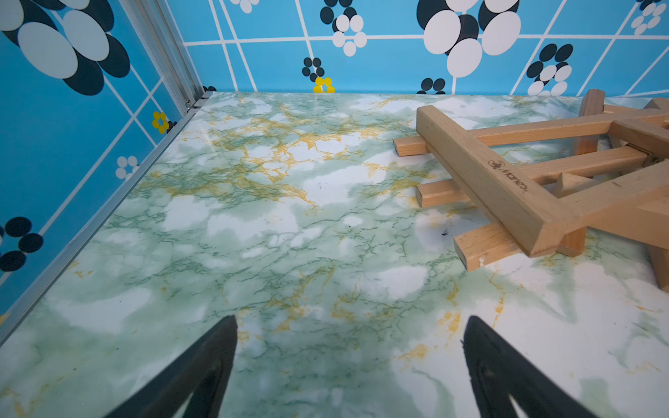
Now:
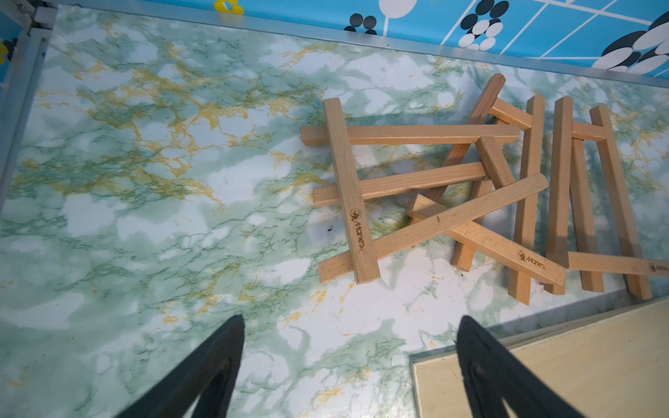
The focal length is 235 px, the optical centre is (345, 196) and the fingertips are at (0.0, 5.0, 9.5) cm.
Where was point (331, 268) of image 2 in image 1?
[475, 241]
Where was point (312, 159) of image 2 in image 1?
[408, 168]
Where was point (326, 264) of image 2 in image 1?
[466, 237]
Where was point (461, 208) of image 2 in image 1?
[644, 172]
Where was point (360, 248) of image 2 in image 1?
[523, 189]
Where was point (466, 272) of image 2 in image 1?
out of view
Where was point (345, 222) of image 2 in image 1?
[483, 179]
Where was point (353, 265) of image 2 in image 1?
[514, 225]
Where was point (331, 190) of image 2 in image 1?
[441, 184]
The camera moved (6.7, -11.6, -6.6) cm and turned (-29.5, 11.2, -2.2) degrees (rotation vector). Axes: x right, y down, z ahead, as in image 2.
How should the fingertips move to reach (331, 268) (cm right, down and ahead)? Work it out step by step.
Match in image 1: (475, 241)
Lens distortion: small
Corrected for the turn = (475, 241) rotated by (29.5, -11.2, 2.2) degrees = (423, 122)
Shift in y = 122 − 268 = -146 px
Pixels from centre = 122 − 196 = -74 px
Depth = (focal length × move down − pixels from centre × move ahead) / shift = (235 × (-11.6) − (-74) × (-6.6)) / (-146) = (-2726 − 488.4) / (-146) = -3214.4 / (-146) = 22.0 cm
Right of the camera ≈ -1.3 cm
Down from the camera ≈ 6.3 cm
Offset = (right, down, depth) − fingertips = (-1.3, 6.3, 22.0) − (0.0, 5.0, 9.5) = (-1.3, 1.3, 12.5) cm
Would the fingertips close on that exact spot? no
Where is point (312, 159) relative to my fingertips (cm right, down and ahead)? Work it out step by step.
Match in image 1: (408, 168)
Lens distortion: small
Corrected for the turn = (408, 168) rotated by (29.5, -11.2, 2.2) degrees = (372, 30)
Shift in y = 30 − 159 = -129 px
Pixels from centre = 30 − 196 = -166 px
Depth = (focal length × move down − pixels from centre × move ahead) / shift = (235 × (-11.6) − (-166) × (-6.6)) / (-129) = (-2726 − 1095.6) / (-129) = -3821.6 / (-129) = 29.6 cm
Right of the camera ≈ -4.2 cm
Down from the camera ≈ -4.4 cm
Offset = (right, down, depth) − fingertips = (-4.2, -4.4, 29.6) − (0.0, 5.0, 9.5) = (-4.2, -9.4, 20.1) cm
Would the fingertips close on that exact spot? no
